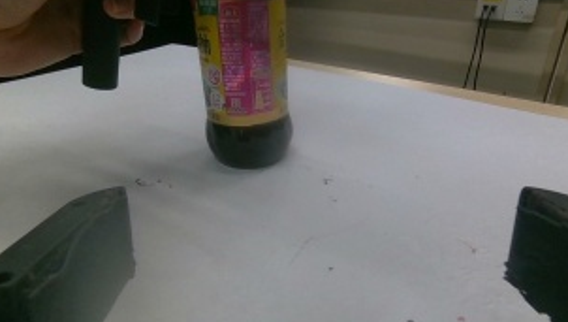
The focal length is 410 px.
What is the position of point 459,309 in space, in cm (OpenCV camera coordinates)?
(7.8, 6.6, 17.8)

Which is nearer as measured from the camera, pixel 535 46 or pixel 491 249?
pixel 491 249

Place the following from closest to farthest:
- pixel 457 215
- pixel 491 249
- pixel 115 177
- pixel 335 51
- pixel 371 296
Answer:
pixel 371 296
pixel 491 249
pixel 457 215
pixel 115 177
pixel 335 51

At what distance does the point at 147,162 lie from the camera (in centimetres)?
31.3

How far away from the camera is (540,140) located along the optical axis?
0.334 metres

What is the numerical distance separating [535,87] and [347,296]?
1433 millimetres

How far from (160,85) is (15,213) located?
0.891 ft

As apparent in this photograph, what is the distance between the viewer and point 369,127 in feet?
1.201

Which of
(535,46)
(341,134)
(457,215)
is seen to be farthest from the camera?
(535,46)

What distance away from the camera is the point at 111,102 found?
442 millimetres

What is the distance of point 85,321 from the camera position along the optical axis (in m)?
0.070

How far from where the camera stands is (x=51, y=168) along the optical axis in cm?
30.8

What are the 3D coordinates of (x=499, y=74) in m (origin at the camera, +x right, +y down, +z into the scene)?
(0.727, -0.292, 1.385)

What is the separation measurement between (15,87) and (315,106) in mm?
372

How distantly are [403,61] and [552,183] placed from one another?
1365 millimetres

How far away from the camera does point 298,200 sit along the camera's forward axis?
0.854 feet

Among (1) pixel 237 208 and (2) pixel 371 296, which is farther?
(1) pixel 237 208

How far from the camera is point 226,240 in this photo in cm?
22.6

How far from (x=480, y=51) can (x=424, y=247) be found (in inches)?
54.04

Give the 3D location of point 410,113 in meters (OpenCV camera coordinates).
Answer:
(0.121, -0.045, 0.391)

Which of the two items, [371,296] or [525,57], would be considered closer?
[371,296]

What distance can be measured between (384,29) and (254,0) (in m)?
1.416

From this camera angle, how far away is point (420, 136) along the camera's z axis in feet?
1.130
